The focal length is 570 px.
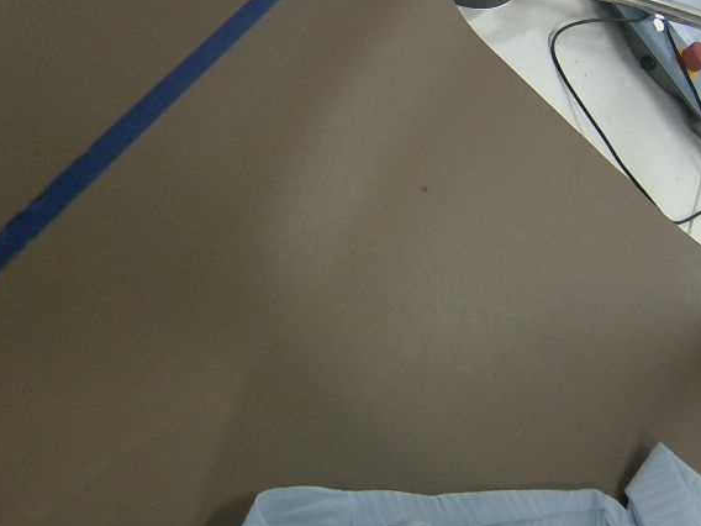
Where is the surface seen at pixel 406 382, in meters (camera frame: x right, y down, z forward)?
(0.025, 0.054, 0.260)

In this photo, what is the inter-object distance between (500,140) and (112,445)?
253 mm

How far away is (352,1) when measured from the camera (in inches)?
12.18

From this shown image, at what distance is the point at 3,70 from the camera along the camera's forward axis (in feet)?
0.724

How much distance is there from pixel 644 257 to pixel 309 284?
232mm

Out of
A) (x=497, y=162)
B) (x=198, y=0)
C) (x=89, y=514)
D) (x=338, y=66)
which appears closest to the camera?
(x=89, y=514)

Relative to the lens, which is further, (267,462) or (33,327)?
(267,462)

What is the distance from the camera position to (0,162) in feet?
0.694

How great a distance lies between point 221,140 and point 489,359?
0.165 meters

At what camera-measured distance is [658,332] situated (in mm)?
345

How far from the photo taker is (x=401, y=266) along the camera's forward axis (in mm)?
277

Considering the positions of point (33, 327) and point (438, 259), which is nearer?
point (33, 327)

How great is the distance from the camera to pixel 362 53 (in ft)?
0.993

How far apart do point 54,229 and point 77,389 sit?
5.9cm

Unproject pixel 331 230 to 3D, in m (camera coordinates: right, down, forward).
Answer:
(-0.009, -0.015, 0.265)

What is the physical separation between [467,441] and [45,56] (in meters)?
0.243

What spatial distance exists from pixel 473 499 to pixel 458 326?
0.079 metres

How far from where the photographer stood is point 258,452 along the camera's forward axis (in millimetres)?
223

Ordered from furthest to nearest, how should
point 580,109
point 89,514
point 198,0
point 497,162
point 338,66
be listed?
1. point 580,109
2. point 497,162
3. point 338,66
4. point 198,0
5. point 89,514

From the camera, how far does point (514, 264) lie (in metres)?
0.309

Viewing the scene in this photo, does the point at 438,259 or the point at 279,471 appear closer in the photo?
the point at 279,471

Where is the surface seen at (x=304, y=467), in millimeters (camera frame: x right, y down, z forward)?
(-18, 81, 229)

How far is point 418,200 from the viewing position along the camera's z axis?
11.51 inches
